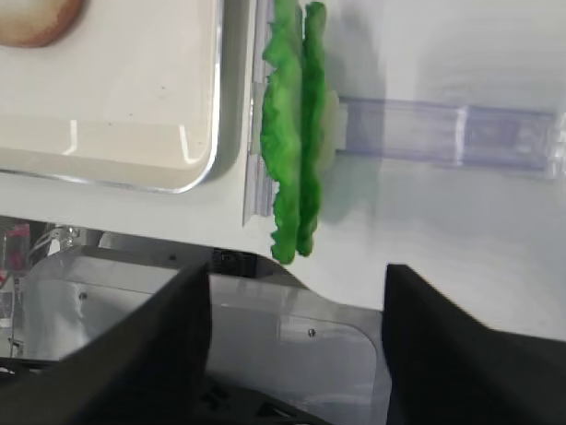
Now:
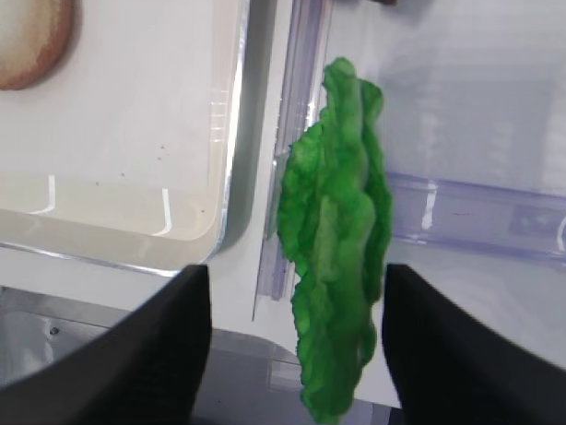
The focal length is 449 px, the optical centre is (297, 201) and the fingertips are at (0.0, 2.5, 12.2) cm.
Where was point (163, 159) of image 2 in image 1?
[164, 98]
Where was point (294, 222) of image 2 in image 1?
[273, 142]
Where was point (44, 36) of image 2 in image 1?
out of view
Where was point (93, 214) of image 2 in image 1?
[109, 151]
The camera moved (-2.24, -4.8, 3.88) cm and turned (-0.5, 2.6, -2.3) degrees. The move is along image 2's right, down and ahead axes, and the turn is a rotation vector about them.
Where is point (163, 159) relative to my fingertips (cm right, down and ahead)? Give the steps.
Same point in image 1: (164, 98)
Lens distortion: small
Corrected for the turn = (164, 98) rotated by (0.5, -2.6, 2.3) degrees = (146, 87)
Disparity in y = 87 − 159 = -72 px
Pixels from centre = 87 − 201 = -114 px
Depth = (focal length × move down − pixels from centre × move ahead) ÷ disparity = (449 × (-4.8) − (-114) × 3.88) ÷ (-72) = (-2155.2 − (-442.32)) ÷ (-72) = -1712.88 ÷ (-72) = 23.8 cm
Right of the camera = (x − centre x) × depth ÷ focal length = (163 − 297) × 23.8 ÷ 449 = -7.1 cm
Down from the camera = (y − centre y) × depth ÷ focal length = (159 − 201) × 23.8 ÷ 449 = -2.2 cm
Offset = (right, down, depth) − fingertips = (-7.1, -2.2, 23.8) − (0.0, 2.5, 12.2) = (-7.1, -4.7, 11.6) cm
Between the fingers? no
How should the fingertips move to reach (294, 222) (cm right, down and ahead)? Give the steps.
Same point in image 1: (273, 142)
Lens distortion: small
Corrected for the turn = (273, 142) rotated by (0.5, -2.6, 2.3) degrees = (255, 136)
Disparity in y = 136 − 222 = -86 px
Pixels from centre = 136 − 201 = -65 px
Depth = (focal length × move down − pixels from centre × move ahead) ÷ disparity = (449 × (-4.8) − (-65) × 3.88) ÷ (-86) = (-2155.2 − (-252.2)) ÷ (-86) = -1903 ÷ (-86) = 22.1 cm
Right of the camera = (x − centre x) × depth ÷ focal length = (294 − 297) × 22.1 ÷ 449 = -0.1 cm
Down from the camera = (y − centre y) × depth ÷ focal length = (222 − 201) × 22.1 ÷ 449 = 1.0 cm
Offset = (right, down, depth) − fingertips = (-0.1, 1.0, 22.1) − (0.0, 2.5, 12.2) = (-0.1, -1.5, 9.9) cm
Between the fingers? no
